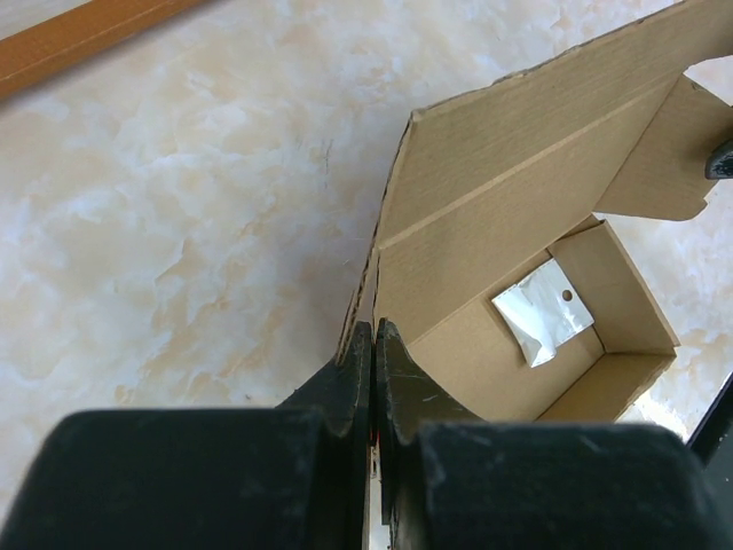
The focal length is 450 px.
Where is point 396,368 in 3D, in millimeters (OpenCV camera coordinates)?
(6, 21, 102)

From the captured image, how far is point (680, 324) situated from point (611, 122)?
0.245m

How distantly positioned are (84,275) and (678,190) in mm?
299

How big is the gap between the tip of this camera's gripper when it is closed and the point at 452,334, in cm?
12.8

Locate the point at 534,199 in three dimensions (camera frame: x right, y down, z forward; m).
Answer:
(0.065, -0.030, 0.179)

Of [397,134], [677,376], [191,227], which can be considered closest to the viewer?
[191,227]

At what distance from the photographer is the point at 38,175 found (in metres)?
0.222

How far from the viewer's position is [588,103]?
0.144 metres

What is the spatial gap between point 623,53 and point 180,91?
22.4 centimetres

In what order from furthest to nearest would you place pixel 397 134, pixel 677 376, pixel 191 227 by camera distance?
pixel 677 376
pixel 397 134
pixel 191 227

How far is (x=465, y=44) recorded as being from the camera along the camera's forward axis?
32.7 cm

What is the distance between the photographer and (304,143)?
0.271m

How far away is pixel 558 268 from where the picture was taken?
0.296 m

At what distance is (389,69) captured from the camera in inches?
11.87

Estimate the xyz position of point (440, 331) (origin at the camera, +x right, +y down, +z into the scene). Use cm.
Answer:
(4.0, 3.3, 26.5)

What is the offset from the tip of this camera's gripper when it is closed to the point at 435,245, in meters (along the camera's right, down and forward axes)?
(0.021, -0.029, 0.003)

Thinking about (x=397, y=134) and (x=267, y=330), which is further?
(x=397, y=134)

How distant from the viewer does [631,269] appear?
26.4cm

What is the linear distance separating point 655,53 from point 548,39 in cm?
24.3

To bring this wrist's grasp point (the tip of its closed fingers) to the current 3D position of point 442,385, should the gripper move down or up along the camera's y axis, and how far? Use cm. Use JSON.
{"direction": "down", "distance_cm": 4.5}

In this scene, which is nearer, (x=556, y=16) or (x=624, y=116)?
(x=624, y=116)

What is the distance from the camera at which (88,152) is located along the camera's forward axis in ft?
0.759

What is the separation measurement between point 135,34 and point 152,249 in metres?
0.126

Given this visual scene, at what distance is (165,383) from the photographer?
22.2 cm

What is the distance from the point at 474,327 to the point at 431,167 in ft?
0.582

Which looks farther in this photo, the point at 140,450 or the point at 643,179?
the point at 643,179

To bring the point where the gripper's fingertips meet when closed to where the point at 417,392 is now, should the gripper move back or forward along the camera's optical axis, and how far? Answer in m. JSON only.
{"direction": "back", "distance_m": 0.062}
